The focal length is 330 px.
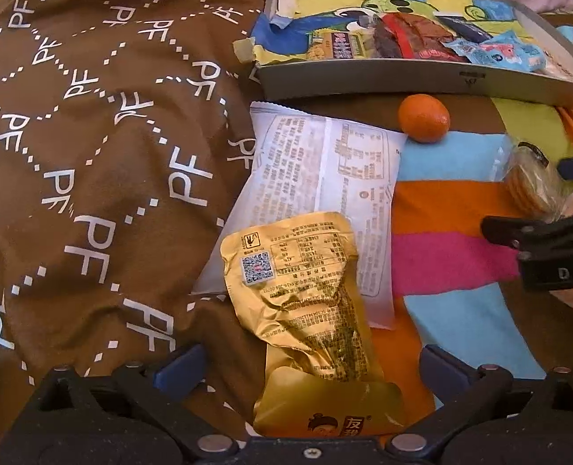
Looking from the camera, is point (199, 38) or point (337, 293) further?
point (199, 38)

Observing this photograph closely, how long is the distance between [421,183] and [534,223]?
79 millimetres

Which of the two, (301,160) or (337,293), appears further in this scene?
(301,160)

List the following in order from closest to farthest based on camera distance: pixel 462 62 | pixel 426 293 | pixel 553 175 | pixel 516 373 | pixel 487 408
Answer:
pixel 487 408 → pixel 516 373 → pixel 426 293 → pixel 553 175 → pixel 462 62

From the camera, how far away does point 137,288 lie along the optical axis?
14.5cm

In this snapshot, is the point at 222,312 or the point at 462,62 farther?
the point at 462,62

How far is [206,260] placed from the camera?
0.163 m

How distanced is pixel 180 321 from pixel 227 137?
0.135m

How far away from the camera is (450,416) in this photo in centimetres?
6.2

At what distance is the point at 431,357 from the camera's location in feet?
0.375

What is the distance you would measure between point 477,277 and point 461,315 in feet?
0.099

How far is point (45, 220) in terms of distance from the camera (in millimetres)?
156

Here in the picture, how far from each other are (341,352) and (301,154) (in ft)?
0.343

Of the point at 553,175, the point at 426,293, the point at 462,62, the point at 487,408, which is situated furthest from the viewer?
the point at 462,62

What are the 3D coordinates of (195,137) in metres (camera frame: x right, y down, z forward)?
(-0.054, -0.057, 0.187)

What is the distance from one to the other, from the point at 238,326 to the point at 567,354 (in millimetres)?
169

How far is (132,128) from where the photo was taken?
178 mm

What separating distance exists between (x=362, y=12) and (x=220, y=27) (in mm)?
195

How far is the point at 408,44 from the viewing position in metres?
0.255

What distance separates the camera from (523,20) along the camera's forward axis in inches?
11.98

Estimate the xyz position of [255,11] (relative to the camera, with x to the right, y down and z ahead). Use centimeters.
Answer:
(-3.4, -21.7, 27.1)

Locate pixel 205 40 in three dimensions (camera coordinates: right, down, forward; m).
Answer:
(-0.066, -0.152, 0.225)

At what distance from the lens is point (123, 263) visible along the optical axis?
6.16 inches
